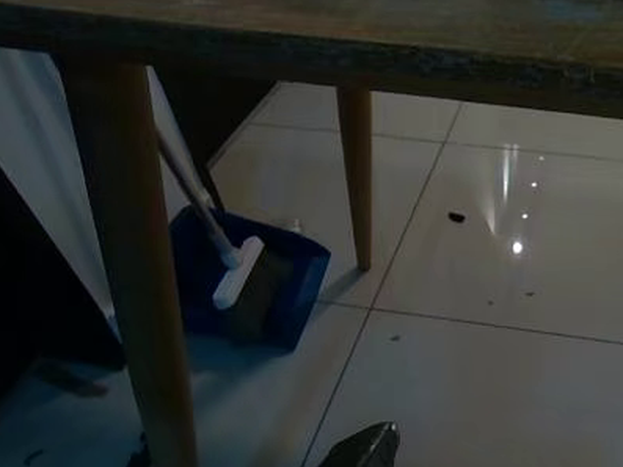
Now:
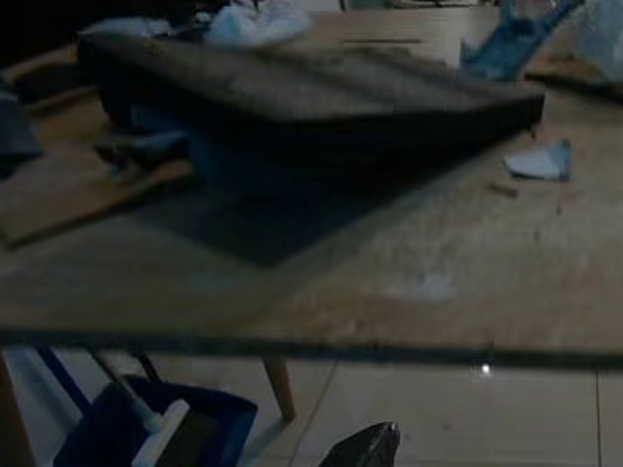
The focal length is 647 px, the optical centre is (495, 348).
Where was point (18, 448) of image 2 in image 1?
[166, 250]
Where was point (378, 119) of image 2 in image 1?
out of view
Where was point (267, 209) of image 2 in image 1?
out of view
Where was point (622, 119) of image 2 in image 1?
out of view
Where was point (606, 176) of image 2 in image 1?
out of view
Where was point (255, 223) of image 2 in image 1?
out of view
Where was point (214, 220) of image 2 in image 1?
out of view
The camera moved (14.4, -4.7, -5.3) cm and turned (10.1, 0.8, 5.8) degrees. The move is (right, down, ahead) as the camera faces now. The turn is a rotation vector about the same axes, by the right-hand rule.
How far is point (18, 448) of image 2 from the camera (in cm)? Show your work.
In image 1: (166, 250)
Lens distortion: small
Corrected for the turn = (166, 250) rotated by (-10.1, -0.8, -5.8) degrees = (154, 398)
Disparity in x = 154 - 18 = 136 px
Pixels from centre = 154 - 495 = -341 px
Depth = (focal length * move right - pixels from centre * move ahead) / disparity = (647 * 14.4 - (-341) * (-5.3)) / 136 = (9316.8 - 1807.3) / 136 = 7509.5 / 136 = 55.2 cm
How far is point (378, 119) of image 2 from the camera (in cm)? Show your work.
In image 1: out of view, so can't triangulate
Depth by eye: about 31.6 cm
